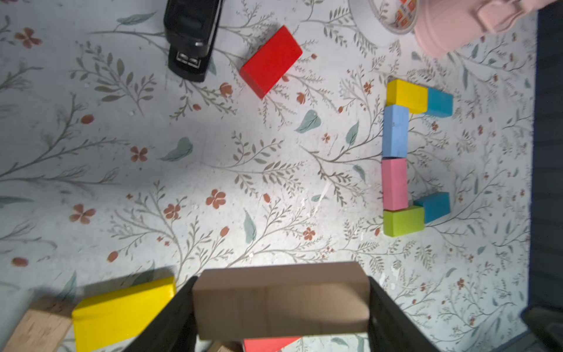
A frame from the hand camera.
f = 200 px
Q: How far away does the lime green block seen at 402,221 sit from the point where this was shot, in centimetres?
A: Roughly 25.1 cm
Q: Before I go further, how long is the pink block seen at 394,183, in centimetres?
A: Roughly 6.1 cm
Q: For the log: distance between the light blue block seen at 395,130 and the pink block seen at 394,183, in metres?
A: Roughly 0.061 m
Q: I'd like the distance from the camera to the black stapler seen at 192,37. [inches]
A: Roughly 5.0 in
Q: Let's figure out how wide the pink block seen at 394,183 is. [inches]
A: Roughly 1.3 in
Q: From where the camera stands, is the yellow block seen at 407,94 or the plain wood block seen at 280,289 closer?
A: The plain wood block
